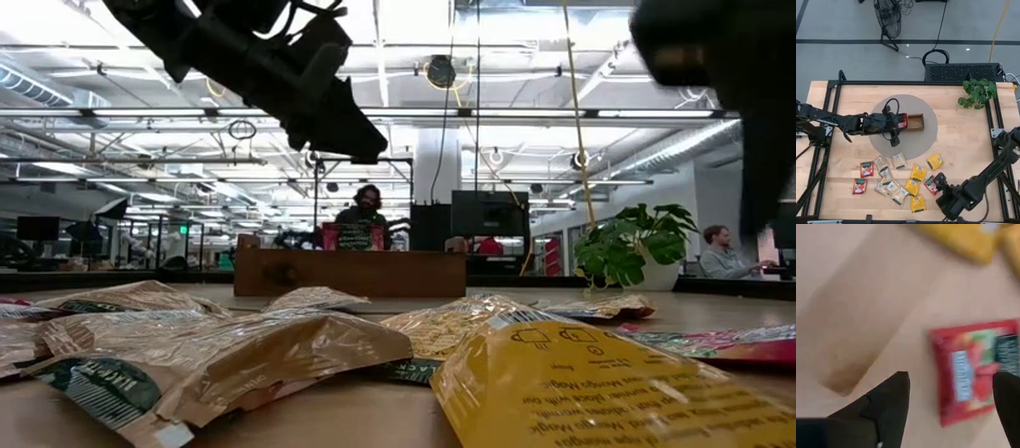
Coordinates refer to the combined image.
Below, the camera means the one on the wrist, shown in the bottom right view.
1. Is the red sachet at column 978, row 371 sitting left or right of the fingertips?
Right.
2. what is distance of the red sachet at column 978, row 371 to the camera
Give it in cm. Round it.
14 cm.
